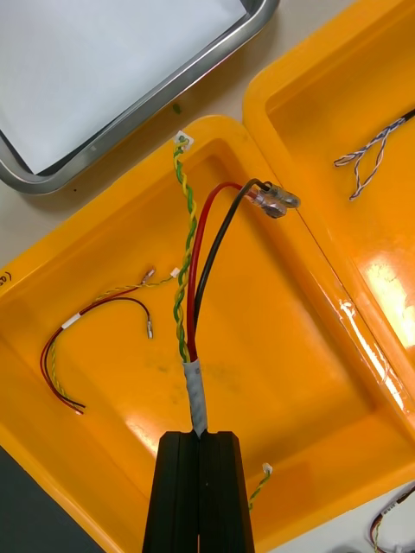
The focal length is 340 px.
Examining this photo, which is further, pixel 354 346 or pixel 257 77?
pixel 354 346

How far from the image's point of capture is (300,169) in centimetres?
28.9

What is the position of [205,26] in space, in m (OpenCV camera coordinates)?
(0.004, -0.193, 0.261)

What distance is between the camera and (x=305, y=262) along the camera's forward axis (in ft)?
0.806

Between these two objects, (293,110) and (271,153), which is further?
(293,110)

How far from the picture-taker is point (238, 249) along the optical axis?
30.8cm

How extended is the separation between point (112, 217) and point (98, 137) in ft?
0.216

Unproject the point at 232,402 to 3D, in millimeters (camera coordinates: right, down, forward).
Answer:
(32, 129, 348)

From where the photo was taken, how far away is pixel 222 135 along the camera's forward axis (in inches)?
8.76

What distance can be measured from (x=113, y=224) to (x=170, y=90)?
4.65 inches

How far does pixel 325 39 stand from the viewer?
0.208m

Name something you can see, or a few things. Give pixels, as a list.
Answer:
- cable (197,381)

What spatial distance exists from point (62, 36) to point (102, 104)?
0.187 feet

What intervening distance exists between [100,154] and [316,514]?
356 millimetres

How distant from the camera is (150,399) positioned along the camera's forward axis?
13.65 inches

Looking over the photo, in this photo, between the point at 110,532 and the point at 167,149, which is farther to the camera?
the point at 110,532

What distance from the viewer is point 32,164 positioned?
282 mm

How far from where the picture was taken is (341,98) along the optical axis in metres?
0.275
